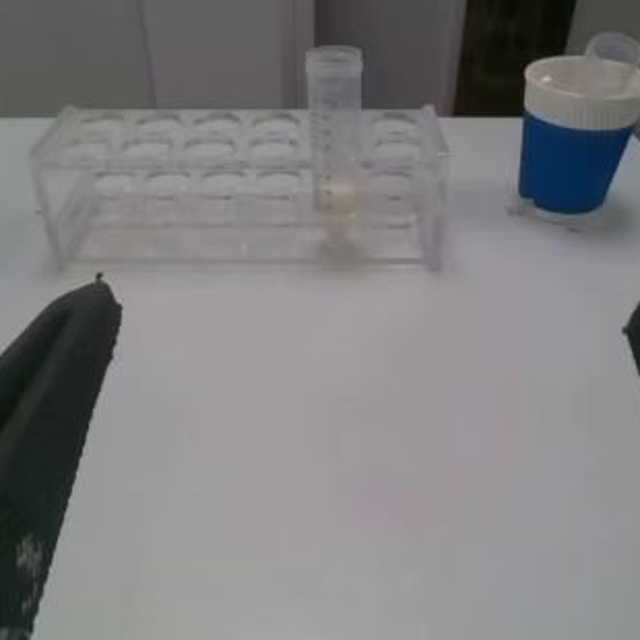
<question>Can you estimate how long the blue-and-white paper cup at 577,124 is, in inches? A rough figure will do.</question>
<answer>4 inches</answer>
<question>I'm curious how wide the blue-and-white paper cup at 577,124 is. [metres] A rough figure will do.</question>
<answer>0.06 metres</answer>
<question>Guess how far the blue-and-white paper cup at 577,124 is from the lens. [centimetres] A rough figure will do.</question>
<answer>41 centimetres</answer>
